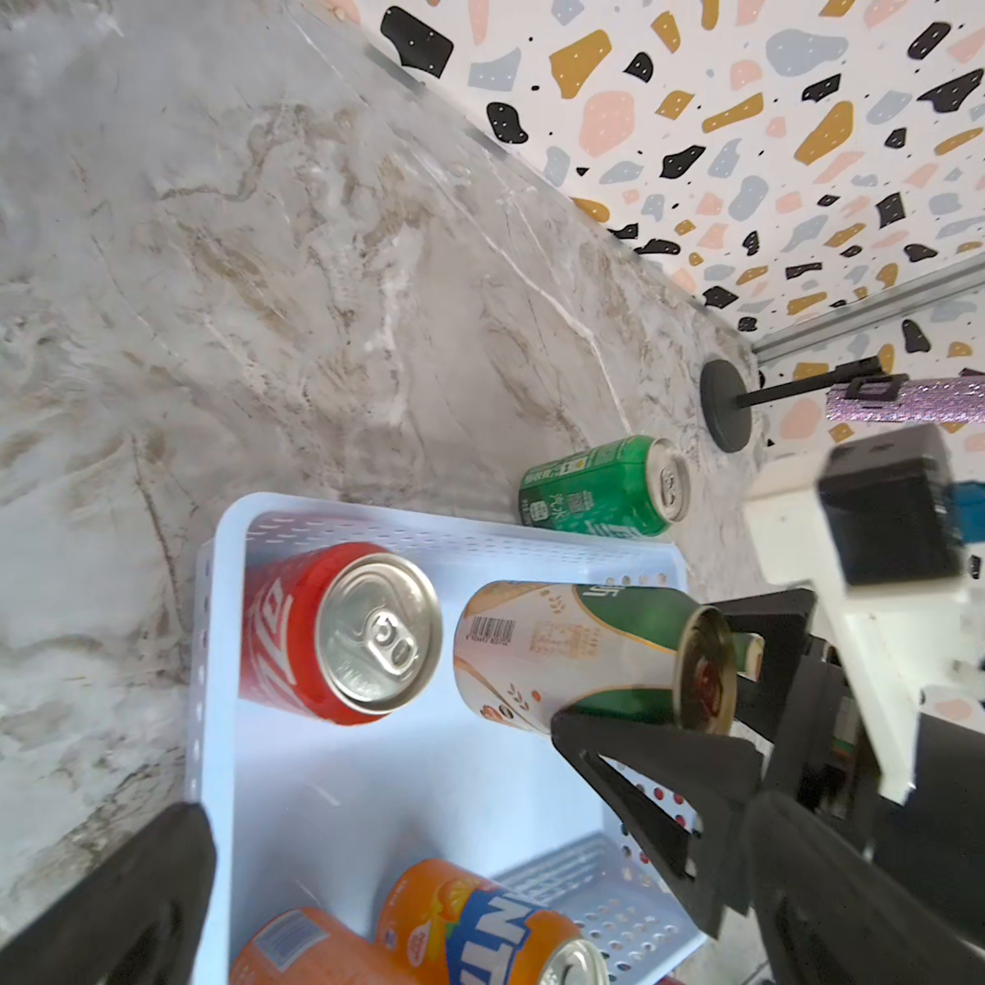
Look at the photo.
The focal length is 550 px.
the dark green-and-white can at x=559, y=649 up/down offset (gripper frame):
Down 0.058 metres
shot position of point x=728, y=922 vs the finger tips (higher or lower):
Lower
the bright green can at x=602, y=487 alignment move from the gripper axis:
Right 0.082 metres and down 0.062 metres
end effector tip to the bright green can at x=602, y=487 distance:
0.287 metres
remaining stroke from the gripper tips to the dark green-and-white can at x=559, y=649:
0.112 metres
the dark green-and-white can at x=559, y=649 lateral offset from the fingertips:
Right 0.033 metres
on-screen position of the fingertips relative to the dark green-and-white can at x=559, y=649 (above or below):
Below
